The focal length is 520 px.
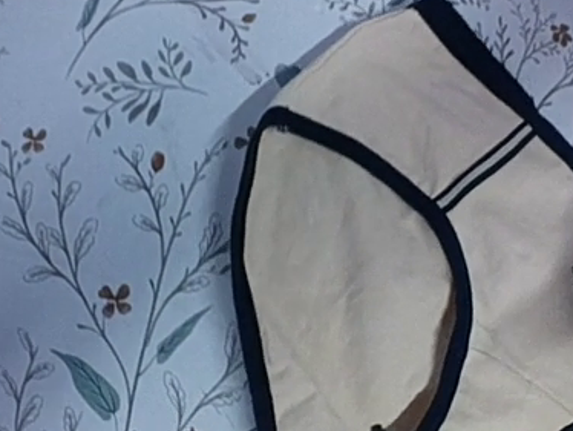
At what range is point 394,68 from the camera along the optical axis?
222 mm

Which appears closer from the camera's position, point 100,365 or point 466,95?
point 100,365

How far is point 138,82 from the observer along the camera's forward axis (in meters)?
0.210

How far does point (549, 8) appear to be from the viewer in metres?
0.237

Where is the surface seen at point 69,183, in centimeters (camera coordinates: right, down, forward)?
(-8.8, -1.3, 20.1)

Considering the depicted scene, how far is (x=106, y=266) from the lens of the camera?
7.78 inches

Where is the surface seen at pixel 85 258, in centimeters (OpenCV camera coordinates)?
(-8.0, 1.8, 19.7)

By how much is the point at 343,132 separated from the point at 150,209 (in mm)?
85

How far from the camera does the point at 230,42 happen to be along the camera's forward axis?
0.709 ft

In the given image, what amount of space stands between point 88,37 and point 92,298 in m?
0.113

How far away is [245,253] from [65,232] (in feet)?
0.242

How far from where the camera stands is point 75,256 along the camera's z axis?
197mm

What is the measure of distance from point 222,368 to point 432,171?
0.119 metres

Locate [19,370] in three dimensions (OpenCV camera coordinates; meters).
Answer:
(-0.108, 0.064, 0.188)

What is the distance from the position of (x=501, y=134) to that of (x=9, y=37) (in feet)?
0.754

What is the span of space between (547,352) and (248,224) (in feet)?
0.473

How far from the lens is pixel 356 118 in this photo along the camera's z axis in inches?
8.52

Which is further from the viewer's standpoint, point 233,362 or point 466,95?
point 466,95

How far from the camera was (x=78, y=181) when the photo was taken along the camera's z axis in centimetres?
20.1

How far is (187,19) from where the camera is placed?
21.6 centimetres

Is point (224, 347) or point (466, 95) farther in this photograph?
point (466, 95)
